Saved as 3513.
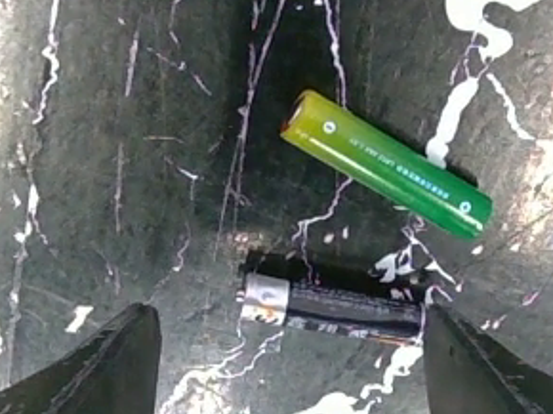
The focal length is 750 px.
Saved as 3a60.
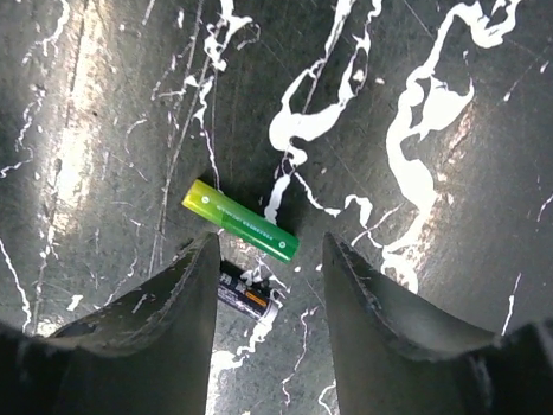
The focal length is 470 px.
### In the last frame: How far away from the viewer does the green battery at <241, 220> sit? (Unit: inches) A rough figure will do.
The green battery at <241, 220> sits 6 inches from the camera.

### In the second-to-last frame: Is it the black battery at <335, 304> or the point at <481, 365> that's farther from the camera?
Comparing the black battery at <335, 304> with the point at <481, 365>, the object at greater depth is the black battery at <335, 304>.

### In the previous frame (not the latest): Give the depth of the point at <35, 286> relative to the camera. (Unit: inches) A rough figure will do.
The point at <35, 286> appears at a camera distance of 6 inches.

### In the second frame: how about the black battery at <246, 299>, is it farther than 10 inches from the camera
no

